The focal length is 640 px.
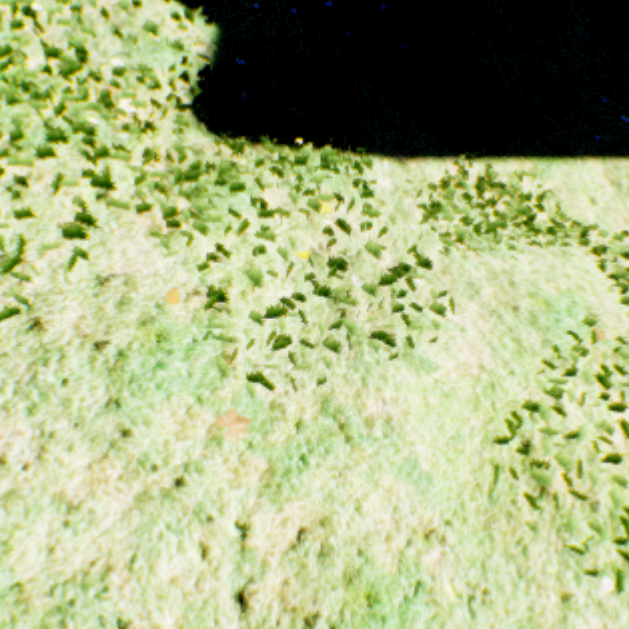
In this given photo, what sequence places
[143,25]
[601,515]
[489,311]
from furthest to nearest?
[143,25], [489,311], [601,515]

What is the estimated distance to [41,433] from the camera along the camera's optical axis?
2716 millimetres

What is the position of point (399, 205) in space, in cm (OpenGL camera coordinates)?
(62, 78, -453)

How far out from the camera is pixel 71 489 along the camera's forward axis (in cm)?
261

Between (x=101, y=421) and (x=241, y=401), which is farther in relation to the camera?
(x=241, y=401)

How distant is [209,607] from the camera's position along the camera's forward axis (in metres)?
2.48

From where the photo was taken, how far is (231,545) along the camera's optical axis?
2.64 m

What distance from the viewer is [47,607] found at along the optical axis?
235 centimetres

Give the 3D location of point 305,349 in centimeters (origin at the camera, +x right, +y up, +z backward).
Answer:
(-4, -18, -332)

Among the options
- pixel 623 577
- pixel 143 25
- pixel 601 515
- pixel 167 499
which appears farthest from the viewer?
pixel 143 25

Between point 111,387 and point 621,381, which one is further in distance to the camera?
point 621,381

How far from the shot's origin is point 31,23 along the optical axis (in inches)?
168

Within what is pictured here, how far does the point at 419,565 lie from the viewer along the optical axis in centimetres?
279

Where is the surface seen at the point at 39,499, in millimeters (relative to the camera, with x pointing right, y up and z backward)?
(-1053, -716, -2559)

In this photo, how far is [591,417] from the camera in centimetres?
354

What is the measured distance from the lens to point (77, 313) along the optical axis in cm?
310

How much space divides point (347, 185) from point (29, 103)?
1990 millimetres

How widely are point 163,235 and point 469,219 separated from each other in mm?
2304

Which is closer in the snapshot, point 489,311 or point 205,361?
point 205,361

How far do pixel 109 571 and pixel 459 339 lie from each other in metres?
2.22

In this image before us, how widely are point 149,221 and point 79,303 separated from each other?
66cm

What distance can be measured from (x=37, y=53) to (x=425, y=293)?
112 inches

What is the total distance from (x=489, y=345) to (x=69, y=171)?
257 centimetres
